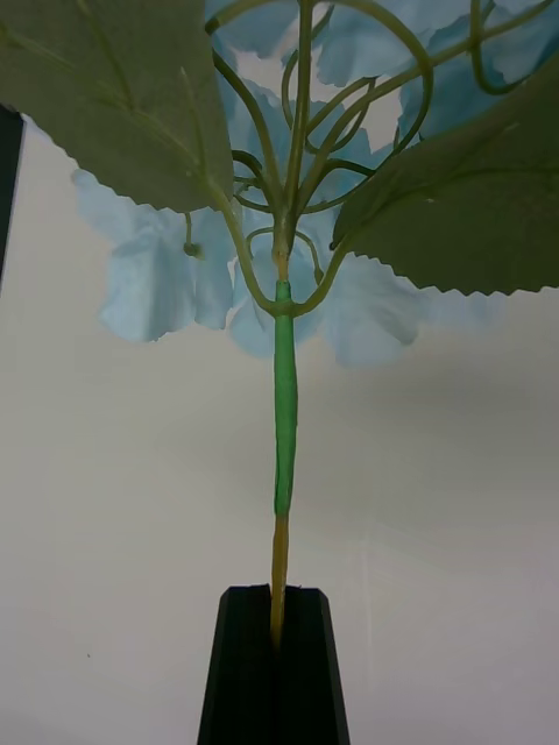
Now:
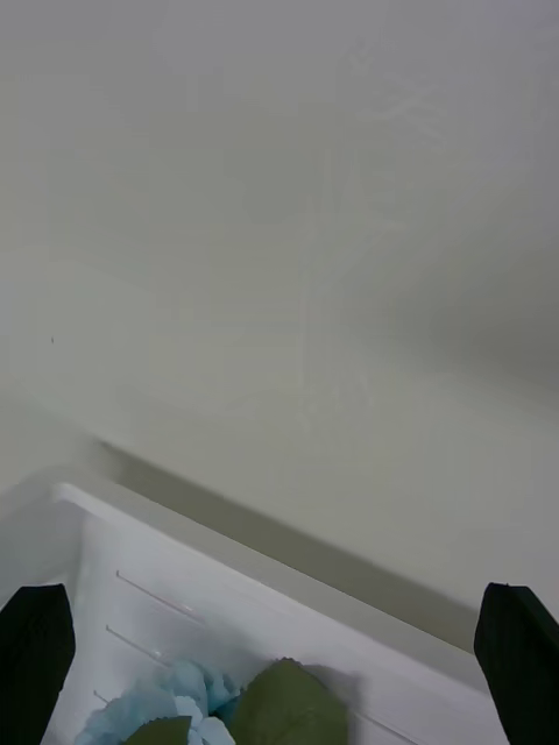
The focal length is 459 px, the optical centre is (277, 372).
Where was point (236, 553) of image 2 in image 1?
out of view
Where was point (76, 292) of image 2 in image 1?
[117, 603]
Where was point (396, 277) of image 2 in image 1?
[455, 578]
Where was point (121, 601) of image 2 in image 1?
out of view
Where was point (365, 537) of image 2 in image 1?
out of view
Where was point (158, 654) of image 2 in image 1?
out of view
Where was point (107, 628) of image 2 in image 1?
out of view
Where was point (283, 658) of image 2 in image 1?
out of view
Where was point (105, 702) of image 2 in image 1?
out of view
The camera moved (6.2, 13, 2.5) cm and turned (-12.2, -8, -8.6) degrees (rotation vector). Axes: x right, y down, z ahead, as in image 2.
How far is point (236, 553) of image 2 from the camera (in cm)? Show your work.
In image 1: out of view, so can't triangulate
Depth by eye ≈ 26.0 cm
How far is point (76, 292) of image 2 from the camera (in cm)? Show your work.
In image 1: (117, 603)
Lens distortion: small
Corrected for the turn = (117, 603) rotated by (12.2, 8, 8.6) degrees = (173, 466)
Disparity in y = 466 - 292 = 174 px
Pixels from centre = 466 - 372 = 94 px
Depth = (focal length · move down - pixels from centre · move ahead) / disparity = (459 · 13 - 94 · 2.5) / 174 = (5967 - 235) / 174 = 5732 / 174 = 32.9 cm
